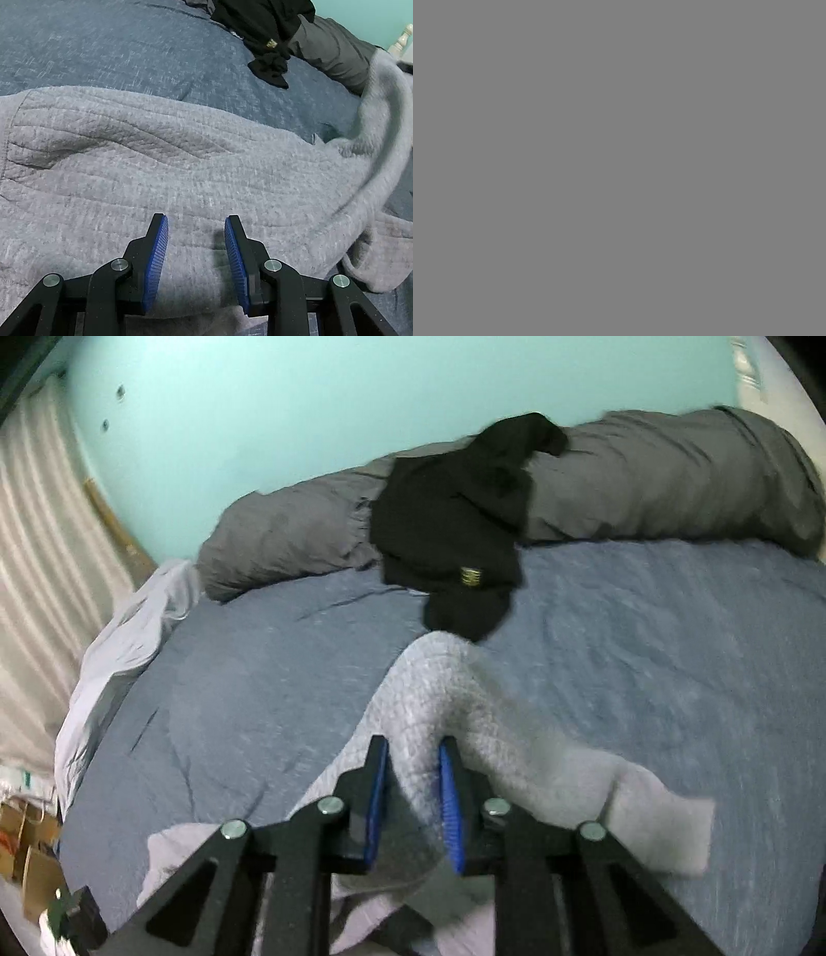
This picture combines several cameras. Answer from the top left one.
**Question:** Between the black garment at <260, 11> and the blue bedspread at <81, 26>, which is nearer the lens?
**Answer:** That's the blue bedspread.

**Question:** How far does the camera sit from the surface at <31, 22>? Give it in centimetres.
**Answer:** Close to 25.3 cm.

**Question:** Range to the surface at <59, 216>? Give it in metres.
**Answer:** It's about 0.117 m away.

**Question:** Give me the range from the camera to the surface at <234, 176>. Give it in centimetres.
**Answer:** Somewhere near 17.6 cm.

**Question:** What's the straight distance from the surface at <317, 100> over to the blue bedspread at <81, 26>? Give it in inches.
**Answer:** The distance is about 23.1 in.

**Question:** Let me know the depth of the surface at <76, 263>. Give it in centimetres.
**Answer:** Maybe 10.0 cm.

